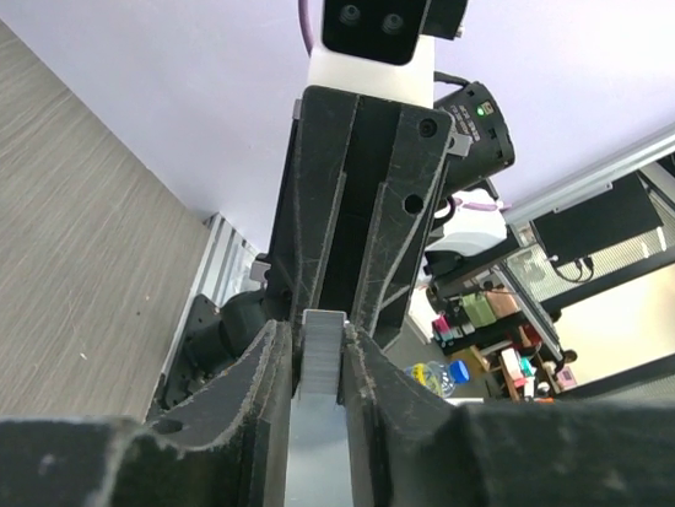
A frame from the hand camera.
The camera sees point (47, 368) at a depth of 46 centimetres.
The depth of point (568, 295) is 385 centimetres.
Weighing point (590, 332) against point (20, 204) for camera distance, the nearer is point (20, 204).
A string stretched from point (20, 204) to point (641, 25) would measure 83 centimetres.
The estimated depth of point (641, 25) from the camera is 69 centimetres.
The segment joining point (376, 363) and point (47, 368) has a length of 46 centimetres.
